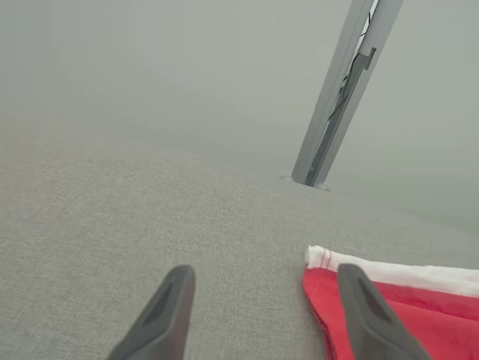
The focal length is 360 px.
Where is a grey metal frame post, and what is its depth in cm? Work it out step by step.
Location: (355, 59)
Edges: (330, 64), (368, 80)
Apparent span = √((368 - 330)² + (80 - 64)²) = 41 px
True span ≈ 7.0 cm
Depth = focal length · true span / apparent span = 360 · 7.0 / 41 = 61.5 cm
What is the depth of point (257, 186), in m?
0.388
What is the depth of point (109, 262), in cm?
23.5
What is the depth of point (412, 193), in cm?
72.2
